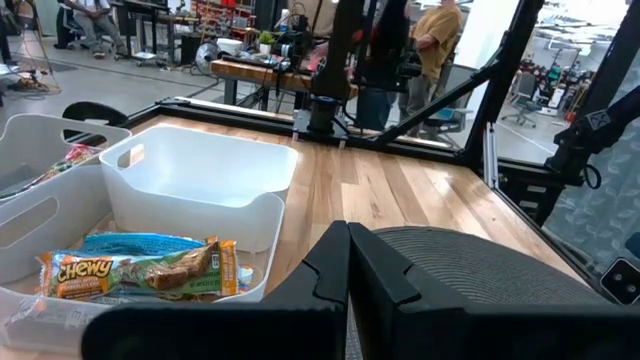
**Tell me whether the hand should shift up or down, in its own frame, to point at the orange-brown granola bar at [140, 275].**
down

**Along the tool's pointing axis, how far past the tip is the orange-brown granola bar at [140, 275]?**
approximately 97 millimeters

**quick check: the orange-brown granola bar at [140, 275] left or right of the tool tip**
left

